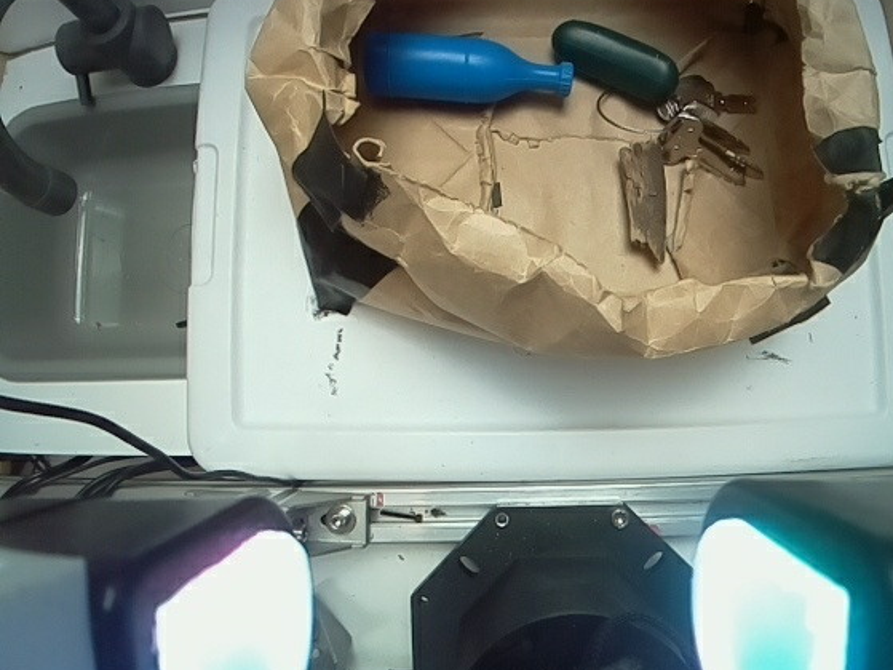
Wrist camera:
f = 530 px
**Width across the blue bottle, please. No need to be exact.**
~34 mm

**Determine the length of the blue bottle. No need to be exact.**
~114 mm

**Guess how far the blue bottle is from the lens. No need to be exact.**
~281 mm

